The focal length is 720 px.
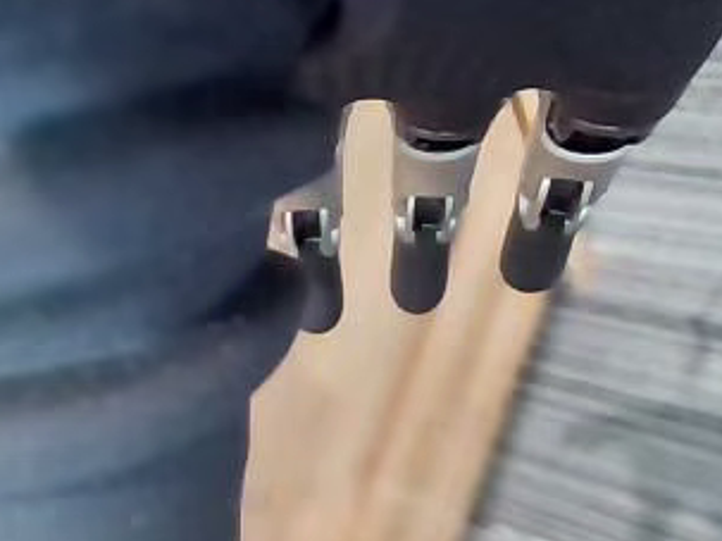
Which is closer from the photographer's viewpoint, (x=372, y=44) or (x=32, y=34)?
(x=32, y=34)

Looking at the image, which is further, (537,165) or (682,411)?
(682,411)

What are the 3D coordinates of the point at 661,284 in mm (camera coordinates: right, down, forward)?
(251, 14, 607)

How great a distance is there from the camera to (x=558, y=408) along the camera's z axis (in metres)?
0.604

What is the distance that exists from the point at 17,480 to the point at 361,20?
0.163 feet

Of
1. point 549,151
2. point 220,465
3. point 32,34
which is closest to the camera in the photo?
point 32,34

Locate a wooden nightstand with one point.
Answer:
(361, 523)

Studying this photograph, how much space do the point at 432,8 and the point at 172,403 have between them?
1.73 inches

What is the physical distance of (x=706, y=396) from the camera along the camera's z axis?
22.25 inches

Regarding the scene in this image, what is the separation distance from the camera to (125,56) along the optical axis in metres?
0.049

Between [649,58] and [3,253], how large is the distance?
0.072 meters

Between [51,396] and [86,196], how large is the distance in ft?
0.055

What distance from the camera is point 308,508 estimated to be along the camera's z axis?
381 millimetres

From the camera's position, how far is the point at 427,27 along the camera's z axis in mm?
74

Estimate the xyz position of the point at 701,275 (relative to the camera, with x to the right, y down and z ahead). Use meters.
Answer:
(0.279, 0.006, 0.598)

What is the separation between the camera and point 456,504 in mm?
513

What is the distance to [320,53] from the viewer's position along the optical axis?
6.6cm

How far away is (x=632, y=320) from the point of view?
0.606m
